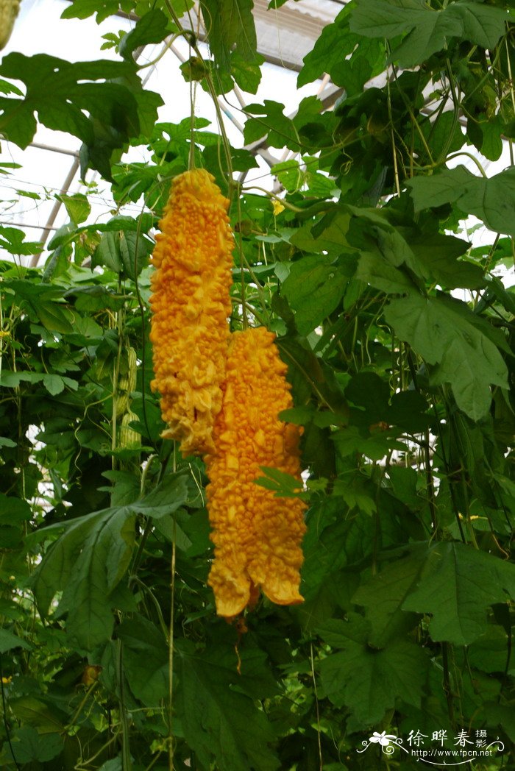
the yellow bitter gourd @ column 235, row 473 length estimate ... 24.2 cm.
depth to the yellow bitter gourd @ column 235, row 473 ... 103.5 cm.
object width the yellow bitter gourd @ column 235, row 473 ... 7.8 cm.
